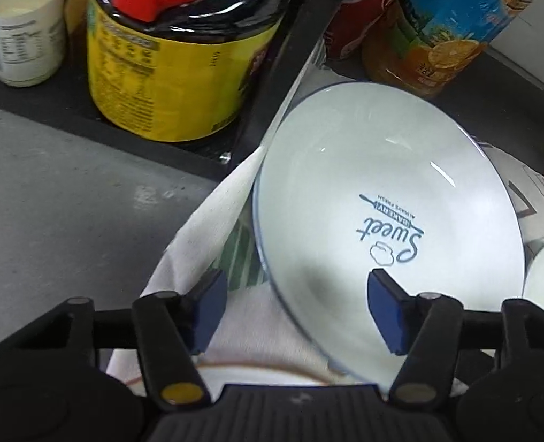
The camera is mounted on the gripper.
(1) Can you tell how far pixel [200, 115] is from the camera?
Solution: 18.7cm
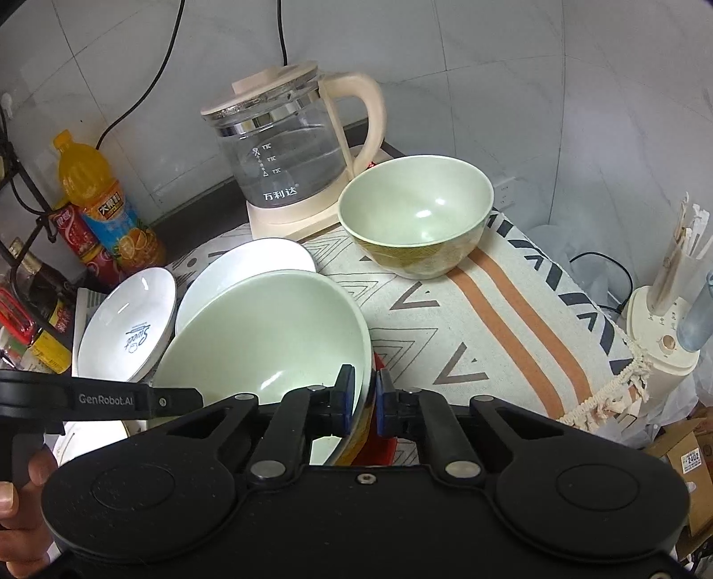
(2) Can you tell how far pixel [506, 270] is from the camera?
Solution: 30.4cm
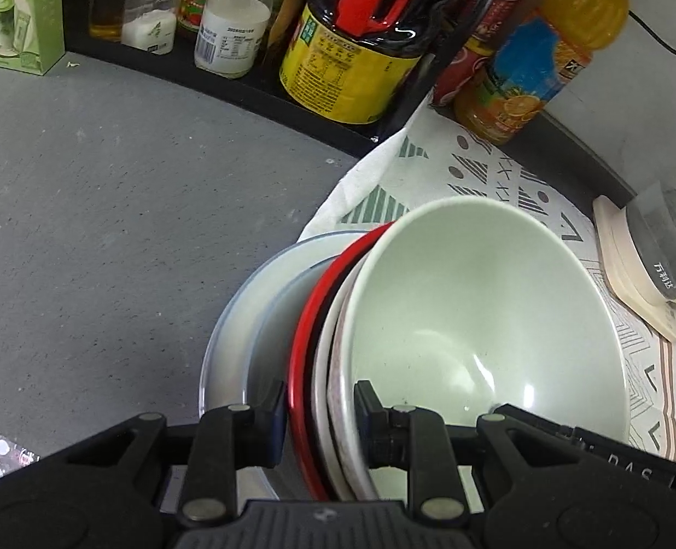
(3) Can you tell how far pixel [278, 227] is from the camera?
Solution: 27.8cm
